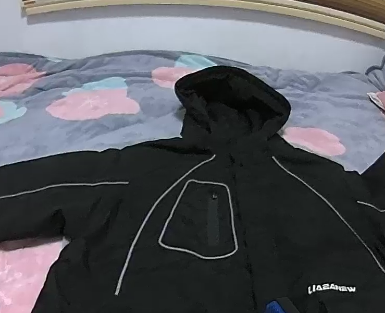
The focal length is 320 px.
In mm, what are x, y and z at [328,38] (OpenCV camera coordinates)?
(499, -432, 1040)

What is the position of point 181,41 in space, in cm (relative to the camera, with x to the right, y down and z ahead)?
(-2.5, -39.3, 105.0)

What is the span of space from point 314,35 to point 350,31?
0.150 meters

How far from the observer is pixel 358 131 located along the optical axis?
77.9 centimetres

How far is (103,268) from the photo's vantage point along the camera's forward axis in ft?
1.115

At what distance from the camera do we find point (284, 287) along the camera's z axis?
34.2cm

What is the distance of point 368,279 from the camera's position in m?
0.358

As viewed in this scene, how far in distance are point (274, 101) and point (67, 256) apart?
54.3 centimetres

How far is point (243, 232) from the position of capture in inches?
16.94

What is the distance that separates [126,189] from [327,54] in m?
0.949

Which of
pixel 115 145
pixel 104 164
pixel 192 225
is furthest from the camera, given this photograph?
pixel 115 145

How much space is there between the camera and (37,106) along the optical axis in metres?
0.758

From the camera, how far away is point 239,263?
37.6 centimetres

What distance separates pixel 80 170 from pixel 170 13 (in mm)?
710

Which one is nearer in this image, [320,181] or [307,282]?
[307,282]

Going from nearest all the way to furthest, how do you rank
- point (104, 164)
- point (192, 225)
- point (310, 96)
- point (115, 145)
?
point (192, 225), point (104, 164), point (115, 145), point (310, 96)

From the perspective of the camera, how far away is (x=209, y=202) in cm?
48.2

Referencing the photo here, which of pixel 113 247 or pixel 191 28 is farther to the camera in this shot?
pixel 191 28

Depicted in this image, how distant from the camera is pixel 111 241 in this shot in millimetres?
381

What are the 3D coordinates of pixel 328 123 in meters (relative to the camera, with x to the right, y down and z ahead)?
(0.361, -0.096, 0.800)

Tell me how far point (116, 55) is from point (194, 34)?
0.887 ft

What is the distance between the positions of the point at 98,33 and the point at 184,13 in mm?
293

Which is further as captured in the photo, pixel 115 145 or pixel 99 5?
pixel 99 5
